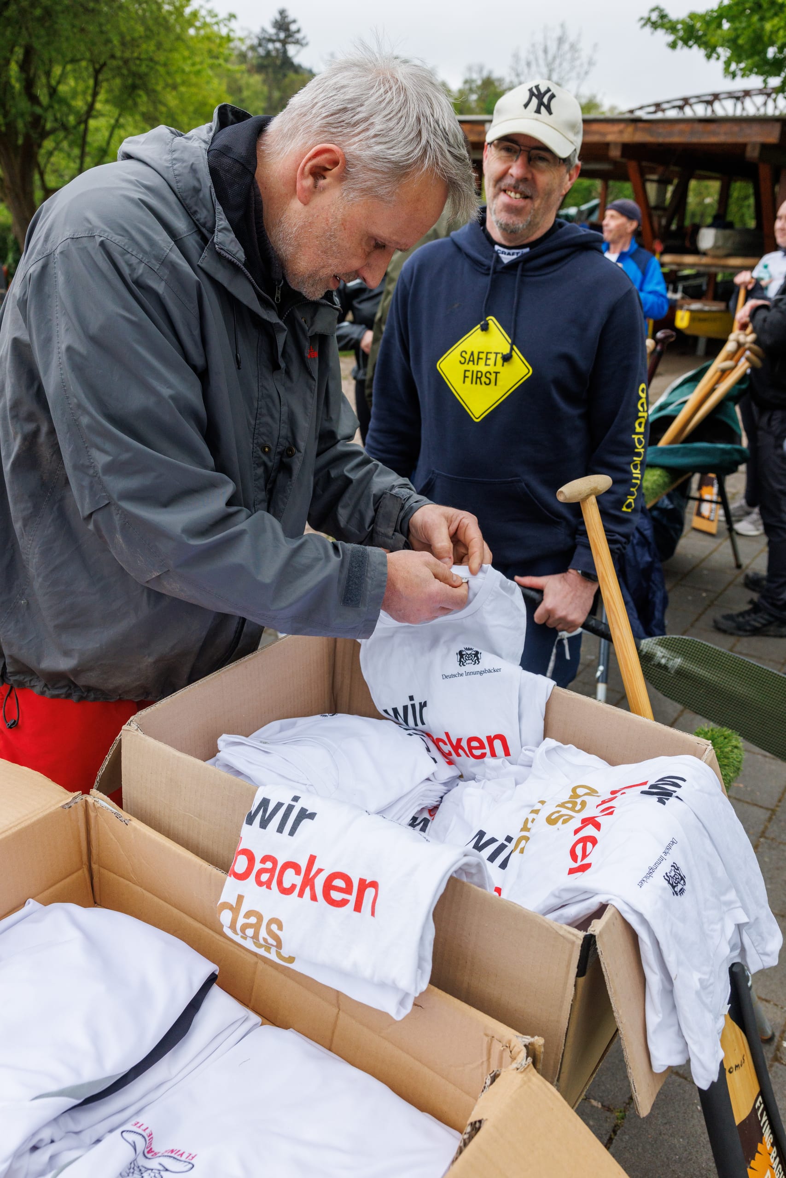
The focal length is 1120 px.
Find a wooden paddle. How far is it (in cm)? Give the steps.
Position in the image: (610, 588)
Edges: (582, 480), (646, 718)
Size in the image = √((646 − 582)² + (718 − 480)²) = 246 px
Physical size ≈ 37.8 cm
Distance from the camera = focal length × physical size / size in the image = 1120 × 37.8 / 246 = 172.1 cm
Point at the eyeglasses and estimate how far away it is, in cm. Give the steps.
Position in the image: (532, 153)
Edges: (489, 146), (561, 163)
Size in the image = √((561 − 489)² + (163 − 146)²) = 74 px
Physical size ≈ 13.6 cm
Distance from the camera = focal length × physical size / size in the image = 1120 × 13.6 / 74 = 205.8 cm
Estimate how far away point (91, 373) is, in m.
1.308
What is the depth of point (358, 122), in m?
1.384
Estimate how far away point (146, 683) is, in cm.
155.8
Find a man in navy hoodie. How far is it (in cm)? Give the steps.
Position in the image: (522, 371)
Edges: (508, 93), (541, 673)
Size in the image = √((541 − 508)² + (673 − 93)²) = 581 px
Physical size ≈ 108.7 cm
Distance from the camera = focal length × physical size / size in the image = 1120 × 108.7 / 581 = 209.5 cm
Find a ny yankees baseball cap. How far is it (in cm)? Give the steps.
Position in the image: (538, 117)
Edges: (494, 107), (581, 125)
Size in the image = √((581 − 494)² + (125 − 107)²) = 89 px
Physical size ≈ 16.1 cm
Distance from the camera = focal length × physical size / size in the image = 1120 × 16.1 / 89 = 202.6 cm
